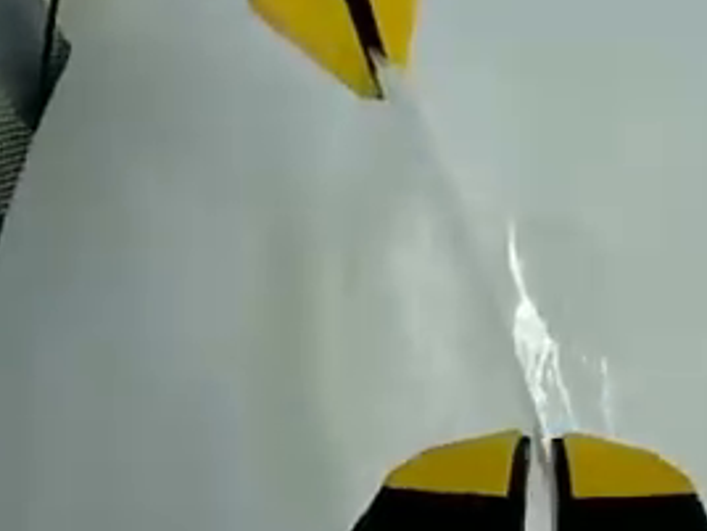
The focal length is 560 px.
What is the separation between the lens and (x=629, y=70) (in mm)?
371

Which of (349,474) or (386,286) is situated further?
(386,286)

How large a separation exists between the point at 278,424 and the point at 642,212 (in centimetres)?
24.6

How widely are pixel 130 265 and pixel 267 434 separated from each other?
3.51 inches

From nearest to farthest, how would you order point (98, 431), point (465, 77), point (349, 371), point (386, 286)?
point (98, 431) < point (349, 371) < point (386, 286) < point (465, 77)

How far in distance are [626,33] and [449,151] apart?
0.240 m

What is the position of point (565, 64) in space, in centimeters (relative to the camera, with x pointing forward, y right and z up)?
(35.3, 14.7, 14.2)

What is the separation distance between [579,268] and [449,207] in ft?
0.254

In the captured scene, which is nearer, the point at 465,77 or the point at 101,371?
the point at 101,371

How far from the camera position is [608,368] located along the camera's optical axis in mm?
257

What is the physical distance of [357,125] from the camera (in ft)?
0.944

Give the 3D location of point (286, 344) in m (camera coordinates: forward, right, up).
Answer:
(0.232, -0.029, -0.033)

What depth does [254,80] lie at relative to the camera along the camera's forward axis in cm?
28.5

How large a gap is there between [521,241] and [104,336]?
8.17 inches

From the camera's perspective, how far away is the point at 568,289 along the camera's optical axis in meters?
0.273

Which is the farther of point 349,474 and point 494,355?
point 494,355

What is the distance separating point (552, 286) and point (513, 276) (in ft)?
0.074

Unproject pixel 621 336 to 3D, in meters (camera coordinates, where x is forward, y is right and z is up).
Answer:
(0.267, 0.137, -0.041)

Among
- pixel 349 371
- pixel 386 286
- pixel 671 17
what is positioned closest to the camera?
pixel 349 371

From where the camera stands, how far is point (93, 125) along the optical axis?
0.823 ft

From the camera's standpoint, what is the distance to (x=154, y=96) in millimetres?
266

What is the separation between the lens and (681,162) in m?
0.338

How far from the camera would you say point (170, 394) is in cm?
21.3
